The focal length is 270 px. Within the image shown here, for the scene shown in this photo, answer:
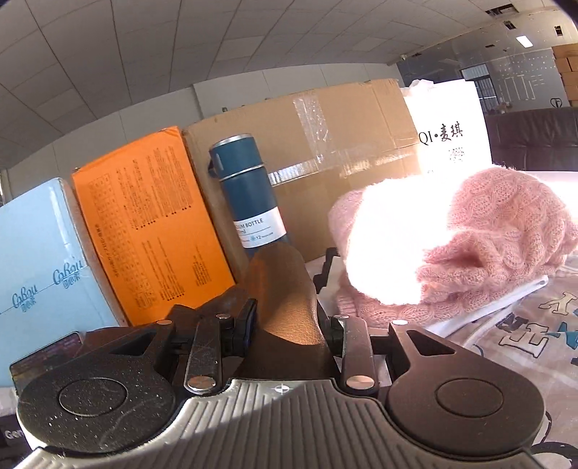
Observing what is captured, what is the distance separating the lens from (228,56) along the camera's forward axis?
9.429 ft

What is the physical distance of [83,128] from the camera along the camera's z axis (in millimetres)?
2860

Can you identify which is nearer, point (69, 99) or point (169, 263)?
point (169, 263)

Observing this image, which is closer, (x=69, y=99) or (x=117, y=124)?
(x=69, y=99)

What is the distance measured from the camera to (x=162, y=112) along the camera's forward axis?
3.297 meters

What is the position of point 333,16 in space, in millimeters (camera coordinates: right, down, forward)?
(649, -2711, 2391)

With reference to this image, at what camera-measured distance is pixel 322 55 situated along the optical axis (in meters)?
3.609

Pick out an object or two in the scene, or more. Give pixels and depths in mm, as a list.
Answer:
- cardboard box [325,152]: 414 mm
- white bag [452,134]: 474 mm
- pink knitted garment [470,245]: 136 mm

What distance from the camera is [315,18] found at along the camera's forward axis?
2.384m

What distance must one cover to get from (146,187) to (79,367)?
358 mm

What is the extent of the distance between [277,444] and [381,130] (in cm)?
48.4

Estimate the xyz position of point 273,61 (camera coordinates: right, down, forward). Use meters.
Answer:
(-0.102, -2.733, 3.472)

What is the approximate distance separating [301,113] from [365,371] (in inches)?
16.09

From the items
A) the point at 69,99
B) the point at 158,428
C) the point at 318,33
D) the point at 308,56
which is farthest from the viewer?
the point at 308,56

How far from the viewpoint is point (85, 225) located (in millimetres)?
333

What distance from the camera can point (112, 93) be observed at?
251.0 centimetres

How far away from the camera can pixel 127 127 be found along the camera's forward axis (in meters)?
3.133

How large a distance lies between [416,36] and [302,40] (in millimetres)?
2098
